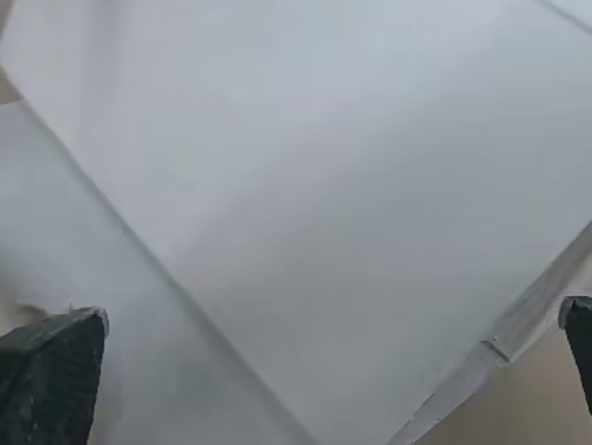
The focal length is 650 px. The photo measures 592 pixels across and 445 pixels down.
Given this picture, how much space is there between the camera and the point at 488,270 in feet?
0.347

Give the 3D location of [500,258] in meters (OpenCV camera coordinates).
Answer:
(0.033, 0.006, 0.105)

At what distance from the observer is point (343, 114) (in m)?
0.120

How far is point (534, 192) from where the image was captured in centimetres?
10.4

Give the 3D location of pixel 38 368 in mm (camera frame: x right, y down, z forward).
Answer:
(-29, 17, 72)

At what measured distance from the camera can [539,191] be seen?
0.104 meters

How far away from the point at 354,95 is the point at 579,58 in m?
0.038

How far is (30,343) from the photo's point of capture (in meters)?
0.075

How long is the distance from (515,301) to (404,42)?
0.049 metres

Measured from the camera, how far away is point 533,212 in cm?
10.4

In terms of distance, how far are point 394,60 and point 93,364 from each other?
0.073 metres

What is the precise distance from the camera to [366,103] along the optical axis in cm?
11.8

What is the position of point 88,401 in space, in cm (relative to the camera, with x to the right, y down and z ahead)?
(-3.0, 2.5, 9.0)

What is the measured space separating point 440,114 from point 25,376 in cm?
7.8

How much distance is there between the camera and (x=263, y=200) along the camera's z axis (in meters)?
0.127

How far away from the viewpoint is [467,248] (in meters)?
0.107
